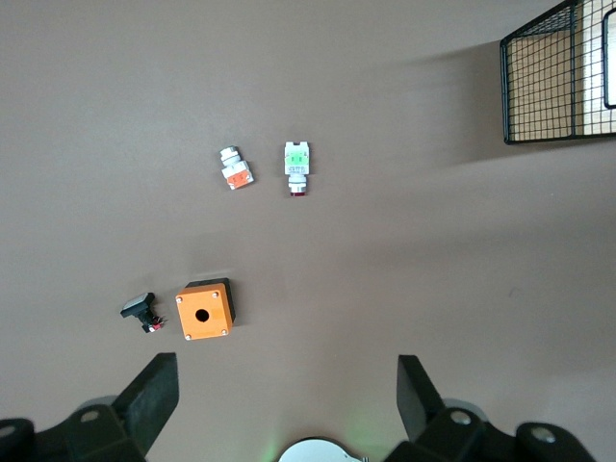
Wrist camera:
**Question:** Check whether the surface at (26,301) lies at a greater depth than the surface at (501,446).
[A] No
[B] Yes
**Answer:** B

**Question:** Under 1 meter from the camera, the red button at (296,166)?
[A] Yes
[B] No
**Answer:** A

**Question:** Of the surface at (143,28) and the surface at (164,438), which sits deeper in the scene?
[A] the surface at (143,28)
[B] the surface at (164,438)
**Answer:** B

**Question:** For this image, determine the depth of the surface at (412,300).
[A] 0.92 meters
[B] 0.65 meters
**Answer:** B

